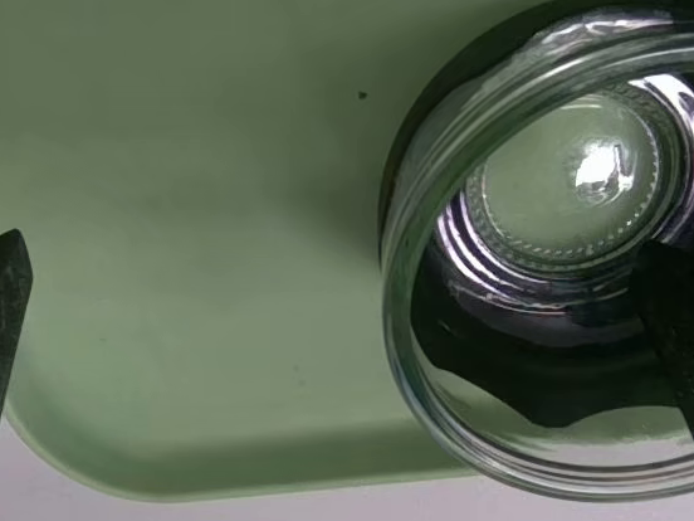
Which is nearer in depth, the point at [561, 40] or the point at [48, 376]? point at [561, 40]
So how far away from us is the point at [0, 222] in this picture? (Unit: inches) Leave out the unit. 6.6
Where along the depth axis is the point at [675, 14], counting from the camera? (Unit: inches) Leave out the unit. 4.5
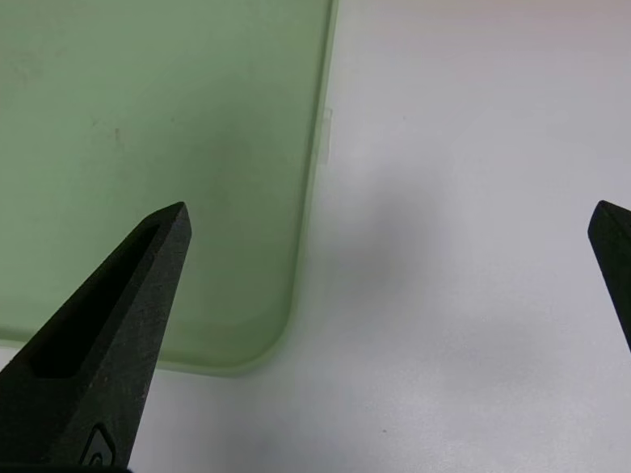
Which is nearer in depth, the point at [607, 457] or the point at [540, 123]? point at [607, 457]
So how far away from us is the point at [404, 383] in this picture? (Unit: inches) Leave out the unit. 9.8
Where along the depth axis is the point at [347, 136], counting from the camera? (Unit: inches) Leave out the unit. 10.9
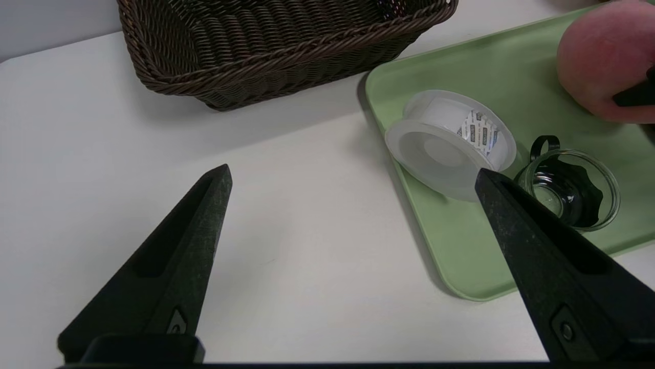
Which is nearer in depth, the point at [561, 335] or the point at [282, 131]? point at [561, 335]
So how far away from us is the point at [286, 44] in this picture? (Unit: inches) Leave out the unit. 15.6
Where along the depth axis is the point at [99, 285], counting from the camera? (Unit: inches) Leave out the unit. 12.5
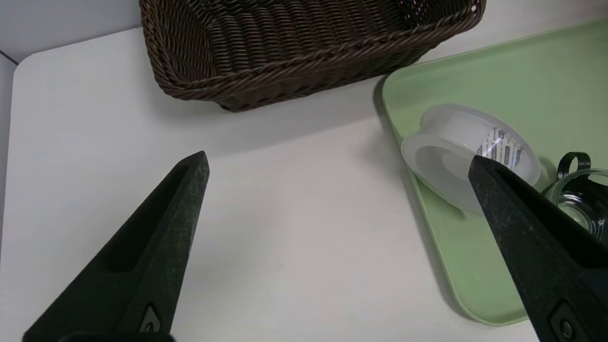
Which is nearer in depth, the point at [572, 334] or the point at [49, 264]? point at [572, 334]
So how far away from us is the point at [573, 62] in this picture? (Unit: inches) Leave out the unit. 15.0
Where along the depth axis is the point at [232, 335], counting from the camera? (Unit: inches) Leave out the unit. 12.5
